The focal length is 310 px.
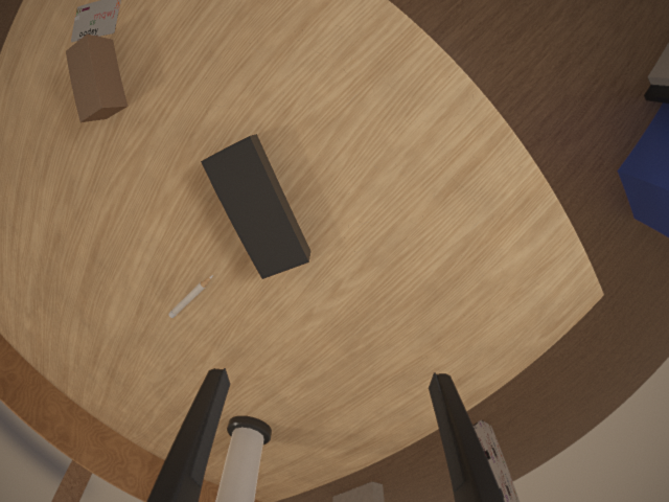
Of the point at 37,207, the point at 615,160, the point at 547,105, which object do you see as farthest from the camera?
the point at 615,160

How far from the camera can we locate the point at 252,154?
29.4cm

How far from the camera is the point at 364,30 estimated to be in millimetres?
266

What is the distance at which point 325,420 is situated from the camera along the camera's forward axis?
20.42 inches

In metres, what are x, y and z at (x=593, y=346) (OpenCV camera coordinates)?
(1.953, 0.722, 1.681)

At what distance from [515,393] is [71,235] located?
2514mm

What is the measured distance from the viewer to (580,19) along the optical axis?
837 mm

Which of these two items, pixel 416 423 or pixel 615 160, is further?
pixel 615 160

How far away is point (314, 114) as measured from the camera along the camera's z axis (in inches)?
12.04

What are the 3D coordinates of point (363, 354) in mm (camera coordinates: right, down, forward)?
(43, 154, 443)

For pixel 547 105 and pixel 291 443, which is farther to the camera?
pixel 547 105

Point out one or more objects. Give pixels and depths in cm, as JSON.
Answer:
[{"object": "block", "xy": [257, 207], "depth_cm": 31.7}, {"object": "box", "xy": [95, 78], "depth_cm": 22.9}, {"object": "card", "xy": [95, 19], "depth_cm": 23.3}, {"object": "pen", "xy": [189, 297], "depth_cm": 39.0}]

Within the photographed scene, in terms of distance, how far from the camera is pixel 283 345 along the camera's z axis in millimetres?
436

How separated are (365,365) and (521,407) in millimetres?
2299

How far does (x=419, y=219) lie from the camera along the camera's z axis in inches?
13.99

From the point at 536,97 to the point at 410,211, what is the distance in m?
1.223

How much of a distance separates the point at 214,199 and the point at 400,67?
0.257 metres

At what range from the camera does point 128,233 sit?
36.1 cm
